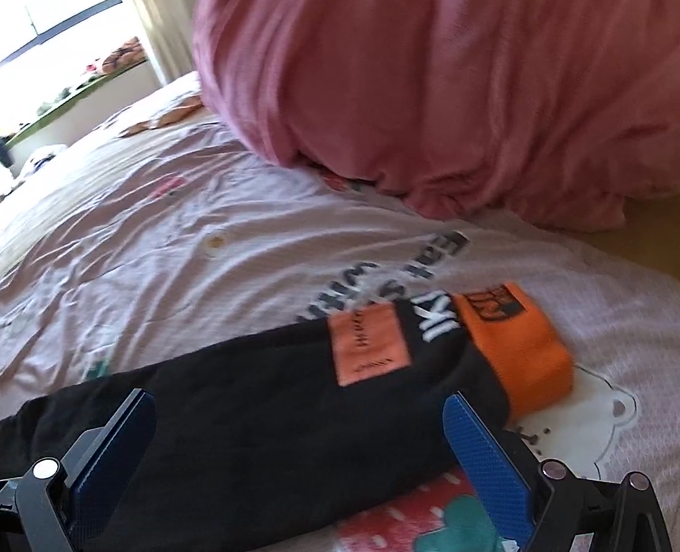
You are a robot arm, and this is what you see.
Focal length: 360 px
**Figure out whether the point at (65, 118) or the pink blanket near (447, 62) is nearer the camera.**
The pink blanket near (447, 62).

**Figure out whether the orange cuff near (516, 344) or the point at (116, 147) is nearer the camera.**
The orange cuff near (516, 344).

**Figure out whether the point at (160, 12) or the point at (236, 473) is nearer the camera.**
The point at (236, 473).

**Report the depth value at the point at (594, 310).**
~17.3 cm.

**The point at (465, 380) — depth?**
~15.7 cm.

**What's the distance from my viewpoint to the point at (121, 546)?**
~11.7 cm.

